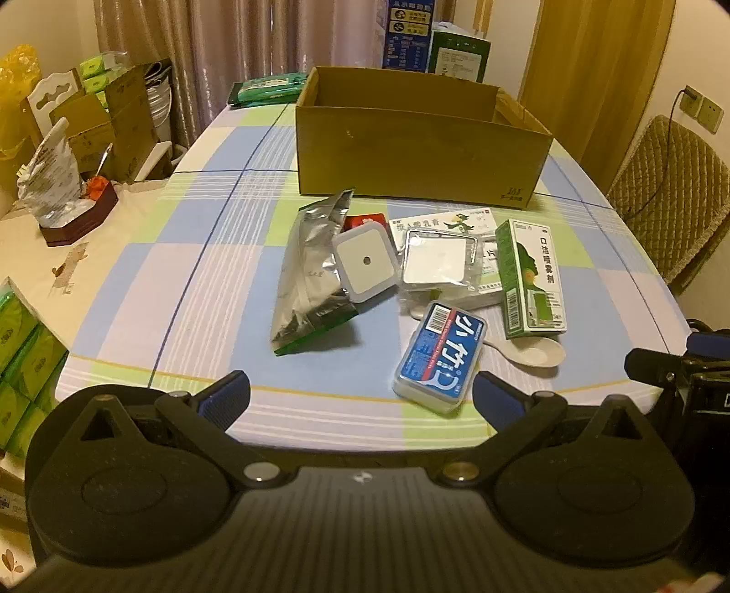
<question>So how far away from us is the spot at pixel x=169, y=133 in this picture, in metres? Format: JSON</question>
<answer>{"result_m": 1.392}</answer>
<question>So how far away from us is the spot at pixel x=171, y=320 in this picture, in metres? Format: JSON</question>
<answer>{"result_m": 0.300}</answer>
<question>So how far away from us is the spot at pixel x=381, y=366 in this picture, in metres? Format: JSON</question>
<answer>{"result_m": 0.288}</answer>
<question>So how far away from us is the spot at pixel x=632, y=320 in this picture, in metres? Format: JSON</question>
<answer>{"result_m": 0.340}</answer>
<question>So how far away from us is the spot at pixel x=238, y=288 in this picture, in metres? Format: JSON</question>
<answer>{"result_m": 0.335}</answer>
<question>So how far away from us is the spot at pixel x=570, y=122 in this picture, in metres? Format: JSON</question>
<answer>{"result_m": 0.821}</answer>
